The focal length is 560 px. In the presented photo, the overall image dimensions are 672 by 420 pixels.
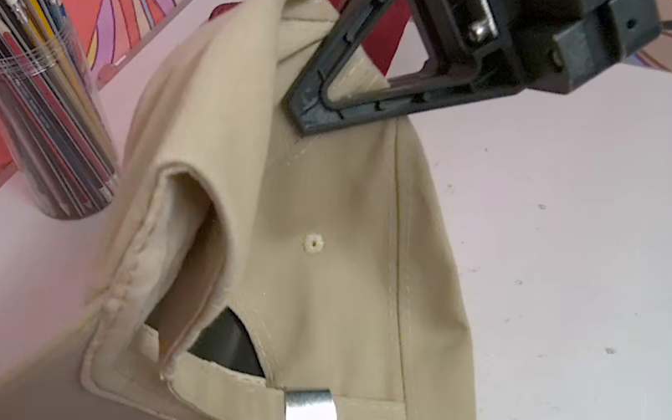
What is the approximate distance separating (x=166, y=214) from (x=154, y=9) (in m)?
0.66

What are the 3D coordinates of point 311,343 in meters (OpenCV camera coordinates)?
(-0.012, 0.054, 0.239)

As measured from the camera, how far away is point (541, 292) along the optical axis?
1.415 ft

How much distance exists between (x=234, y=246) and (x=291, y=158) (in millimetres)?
109

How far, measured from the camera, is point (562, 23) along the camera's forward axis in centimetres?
20.1

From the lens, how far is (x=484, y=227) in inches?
18.62

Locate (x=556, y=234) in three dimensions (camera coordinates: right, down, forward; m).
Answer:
(0.164, 0.021, 0.468)

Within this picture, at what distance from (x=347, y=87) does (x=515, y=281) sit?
264 millimetres

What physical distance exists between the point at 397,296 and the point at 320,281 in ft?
0.12

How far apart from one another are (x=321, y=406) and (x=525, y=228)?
288 millimetres

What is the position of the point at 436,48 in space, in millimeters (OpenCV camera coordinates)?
(37, -58, 240)

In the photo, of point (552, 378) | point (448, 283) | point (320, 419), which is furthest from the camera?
point (552, 378)

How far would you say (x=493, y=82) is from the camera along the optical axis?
8.90 inches

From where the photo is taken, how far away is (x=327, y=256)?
0.24m

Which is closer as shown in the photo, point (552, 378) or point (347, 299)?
point (347, 299)

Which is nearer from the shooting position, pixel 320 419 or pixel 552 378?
pixel 320 419

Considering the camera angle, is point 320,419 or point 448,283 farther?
point 448,283

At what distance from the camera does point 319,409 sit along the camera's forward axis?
0.23m

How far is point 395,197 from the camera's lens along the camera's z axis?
0.809ft

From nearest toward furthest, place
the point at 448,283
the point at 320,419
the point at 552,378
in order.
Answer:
the point at 320,419 → the point at 448,283 → the point at 552,378

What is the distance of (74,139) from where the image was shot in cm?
43.0

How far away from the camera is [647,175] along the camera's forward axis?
511 mm

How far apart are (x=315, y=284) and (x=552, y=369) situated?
22.1cm
